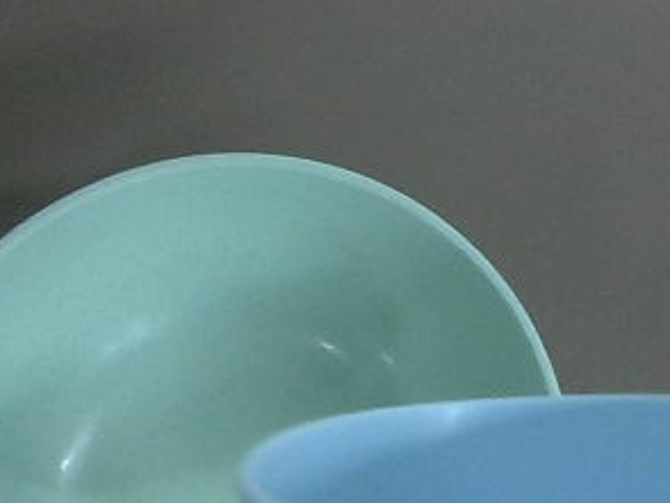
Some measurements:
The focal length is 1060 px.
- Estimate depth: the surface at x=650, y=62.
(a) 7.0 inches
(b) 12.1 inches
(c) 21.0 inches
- (b)
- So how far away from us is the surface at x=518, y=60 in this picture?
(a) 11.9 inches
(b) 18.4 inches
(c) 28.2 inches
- (a)
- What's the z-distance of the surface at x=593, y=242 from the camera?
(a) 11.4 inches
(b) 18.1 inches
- (a)
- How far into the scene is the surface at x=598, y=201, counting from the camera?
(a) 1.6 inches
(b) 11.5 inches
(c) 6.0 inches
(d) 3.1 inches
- (b)
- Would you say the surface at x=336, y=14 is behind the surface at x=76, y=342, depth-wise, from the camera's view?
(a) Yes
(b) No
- (a)
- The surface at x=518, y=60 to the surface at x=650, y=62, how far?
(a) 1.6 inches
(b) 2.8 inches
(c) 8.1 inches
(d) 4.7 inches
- (a)
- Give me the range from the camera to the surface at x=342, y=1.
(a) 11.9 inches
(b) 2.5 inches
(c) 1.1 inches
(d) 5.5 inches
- (a)
